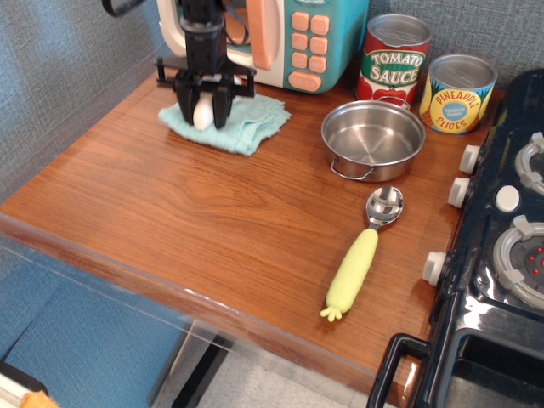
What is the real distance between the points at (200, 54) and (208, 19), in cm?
3.7
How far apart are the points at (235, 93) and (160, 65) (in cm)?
7.8
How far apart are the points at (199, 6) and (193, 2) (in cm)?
0.6
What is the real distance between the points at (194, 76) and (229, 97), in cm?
4.7
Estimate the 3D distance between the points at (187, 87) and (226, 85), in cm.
3.9
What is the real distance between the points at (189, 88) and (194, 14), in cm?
7.8
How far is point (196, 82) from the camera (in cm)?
51.6
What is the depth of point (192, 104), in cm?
53.6
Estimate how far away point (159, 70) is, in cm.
51.5
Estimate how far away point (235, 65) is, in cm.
50.7
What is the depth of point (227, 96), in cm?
50.9
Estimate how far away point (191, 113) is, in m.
0.537
